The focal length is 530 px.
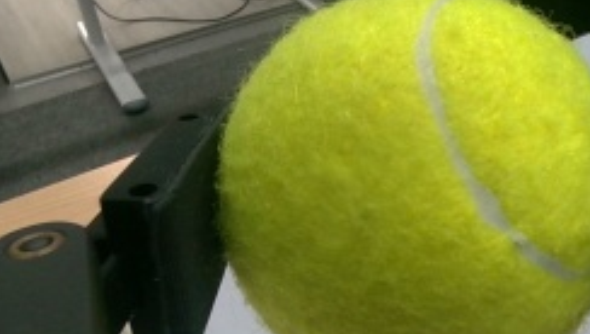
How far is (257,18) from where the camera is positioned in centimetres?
204.9

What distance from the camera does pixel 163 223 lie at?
0.249ft

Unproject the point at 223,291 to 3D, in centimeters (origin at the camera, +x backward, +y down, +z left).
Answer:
(-36.3, 8.4, 4.6)

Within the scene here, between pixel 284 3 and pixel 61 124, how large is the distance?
97.5 centimetres

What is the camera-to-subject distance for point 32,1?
2.111 metres

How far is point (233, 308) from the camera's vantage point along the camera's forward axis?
0.353 m

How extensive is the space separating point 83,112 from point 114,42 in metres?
0.386

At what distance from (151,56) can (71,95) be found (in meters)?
0.290

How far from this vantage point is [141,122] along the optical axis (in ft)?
5.202

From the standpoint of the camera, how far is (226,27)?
199.3 centimetres

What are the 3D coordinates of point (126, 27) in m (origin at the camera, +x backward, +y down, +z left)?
(-1.978, -0.489, 0.580)

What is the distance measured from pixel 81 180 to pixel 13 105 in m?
1.338

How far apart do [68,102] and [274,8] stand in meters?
0.847

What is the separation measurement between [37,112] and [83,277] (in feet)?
5.604

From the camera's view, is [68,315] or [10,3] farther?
[10,3]

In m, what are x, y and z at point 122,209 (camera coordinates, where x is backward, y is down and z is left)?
(-0.076, 0.006, 0.023)

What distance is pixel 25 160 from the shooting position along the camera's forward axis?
1475mm

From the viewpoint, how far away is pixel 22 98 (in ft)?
5.486

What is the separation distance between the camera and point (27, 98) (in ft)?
5.484
